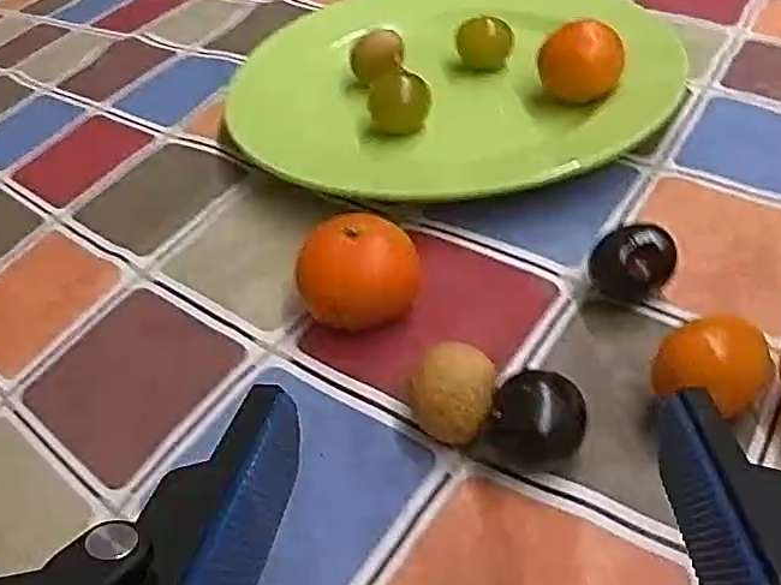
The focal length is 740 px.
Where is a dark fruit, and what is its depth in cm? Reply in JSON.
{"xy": [636, 258], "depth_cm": 22.9}
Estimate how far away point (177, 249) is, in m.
0.283
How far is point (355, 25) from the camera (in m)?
0.403
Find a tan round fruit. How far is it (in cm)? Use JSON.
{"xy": [448, 394], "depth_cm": 19.3}
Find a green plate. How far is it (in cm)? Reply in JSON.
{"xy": [294, 102], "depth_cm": 34.5}
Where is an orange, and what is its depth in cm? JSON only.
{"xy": [355, 269], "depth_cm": 22.5}
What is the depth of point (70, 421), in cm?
21.4
